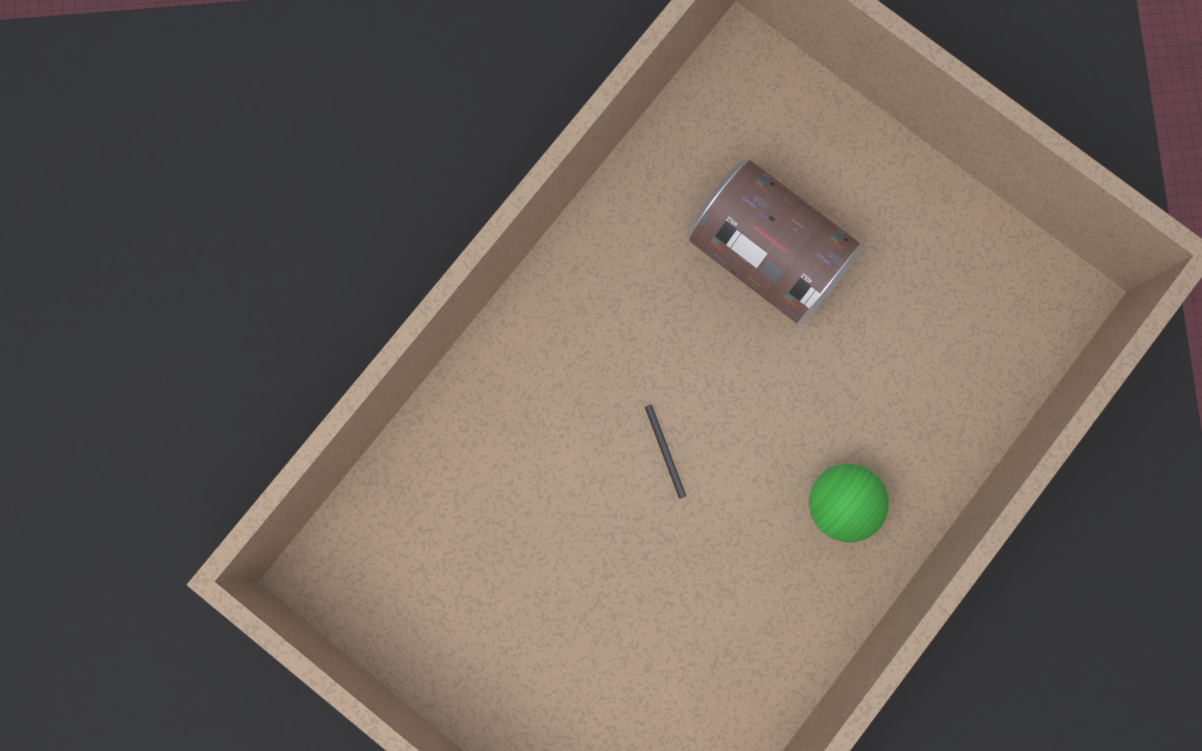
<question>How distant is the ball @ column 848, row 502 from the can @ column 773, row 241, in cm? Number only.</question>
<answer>19.1</answer>
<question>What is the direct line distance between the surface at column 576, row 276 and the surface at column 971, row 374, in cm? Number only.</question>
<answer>30.7</answer>
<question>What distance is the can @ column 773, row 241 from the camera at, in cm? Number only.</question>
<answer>96.8</answer>
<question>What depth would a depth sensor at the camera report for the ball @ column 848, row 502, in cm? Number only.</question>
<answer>95.8</answer>
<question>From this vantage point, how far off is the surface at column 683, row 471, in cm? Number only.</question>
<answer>101.6</answer>
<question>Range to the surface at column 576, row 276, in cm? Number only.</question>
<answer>103.8</answer>
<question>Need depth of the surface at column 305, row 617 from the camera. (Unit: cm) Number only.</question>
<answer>99.9</answer>
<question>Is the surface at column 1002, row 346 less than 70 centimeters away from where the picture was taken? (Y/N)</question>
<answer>N</answer>
